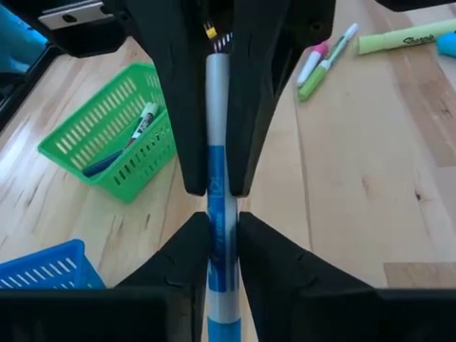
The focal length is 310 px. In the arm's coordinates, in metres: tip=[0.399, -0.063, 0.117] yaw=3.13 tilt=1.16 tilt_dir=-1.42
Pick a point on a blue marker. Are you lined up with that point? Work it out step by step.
Blue marker: pixel (222, 307)
Spot straight below the gripper: (224, 227)
Offset right in the picture ≈ -0.004 m
Offset up in the picture ≈ -0.024 m
Picture right, in the arm's axes = (cos(yaw), sin(yaw)) = (cos(3.13), sin(3.13)) = (-1.000, 0.012)
Picture up, in the arm's axes = (-sin(yaw), cos(yaw)) = (-0.012, -1.000)
Move = offset right * picture right + offset up * picture up = -0.004 * (-1.000, 0.012) + (-0.024) * (-0.012, -1.000) = (0.004, 0.024) m
Target = tip + move = (0.399, -0.063) + (0.004, 0.024) = (0.403, -0.039) m
Length of the move = sqrt(0.004^2 + 0.024^2) = 0.024 m
Lined up (within 0.02 m)? 0.024 >= 0.02, so no
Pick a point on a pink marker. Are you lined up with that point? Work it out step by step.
Pink marker: pixel (313, 62)
Spot straight below the gripper: (224, 227)
Offset right in the picture ≈ 0.088 m
Offset up in the picture ≈ 0.258 m
Picture right, in the arm's axes = (cos(yaw), sin(yaw)) = (cos(3.13), sin(3.13)) = (-1.000, 0.012)
Picture up, in the arm's axes = (-sin(yaw), cos(yaw)) = (-0.012, -1.000)
Move = offset right * picture right + offset up * picture up = 0.088 * (-1.000, 0.012) + 0.258 * (-0.012, -1.000) = (-0.091, -0.257) m
Target = tip + move = (0.399, -0.063) + (-0.091, -0.257) = (0.308, -0.320) m
Length of the move = sqrt((-0.091)^2 + (-0.257)^2) = 0.273 m
Lined up (within 0.02 m)? 0.273 >= 0.02, so no
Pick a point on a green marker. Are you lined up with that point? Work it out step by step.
Green marker: pixel (309, 86)
Spot straight below the gripper: (224, 227)
Offset right in the picture ≈ 0.074 m
Offset up in the picture ≈ 0.221 m
Picture right, in the arm's axes = (cos(yaw), sin(yaw)) = (cos(3.13), sin(3.13)) = (-1.000, 0.012)
Picture up, in the arm's axes = (-sin(yaw), cos(yaw)) = (-0.012, -1.000)
Move = offset right * picture right + offset up * picture up = 0.074 * (-1.000, 0.012) + 0.221 * (-0.012, -1.000) = (-0.077, -0.220) m
Target = tip + move = (0.399, -0.063) + (-0.077, -0.220) = (0.322, -0.283) m
Length of the move = sqrt((-0.077)^2 + (-0.220)^2) = 0.233 m
Lined up (within 0.02 m)? 0.233 >= 0.02, so no
